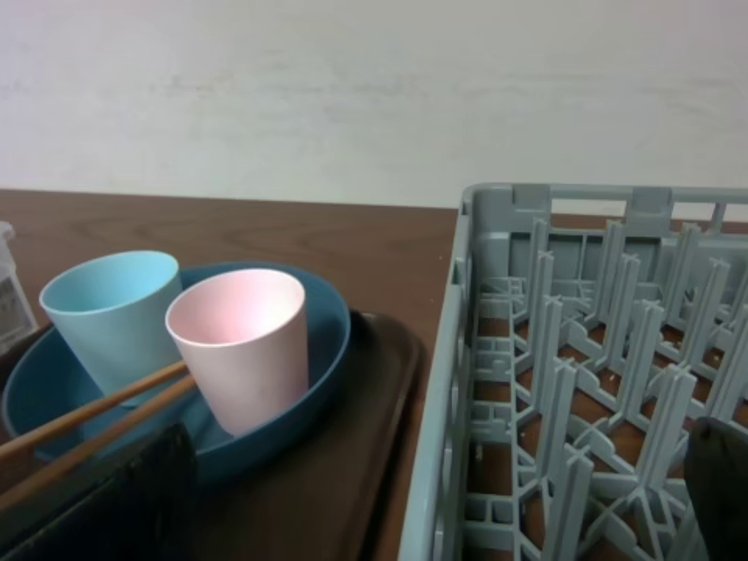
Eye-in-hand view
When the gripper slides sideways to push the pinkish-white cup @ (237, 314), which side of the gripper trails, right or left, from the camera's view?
right
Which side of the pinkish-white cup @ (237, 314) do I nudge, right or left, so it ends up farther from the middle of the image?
right
